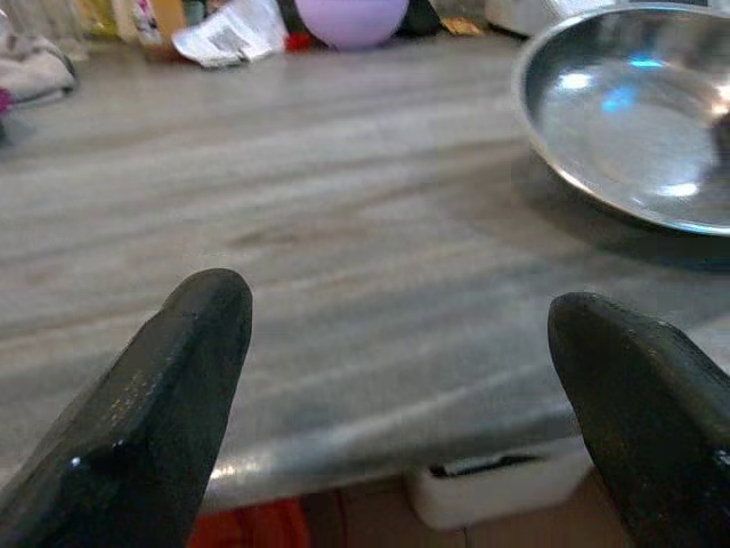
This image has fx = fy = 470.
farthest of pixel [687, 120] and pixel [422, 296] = pixel [687, 120]
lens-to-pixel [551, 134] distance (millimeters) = 245
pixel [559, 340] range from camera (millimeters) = 97
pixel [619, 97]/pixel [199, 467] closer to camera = pixel [199, 467]
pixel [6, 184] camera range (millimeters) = 257
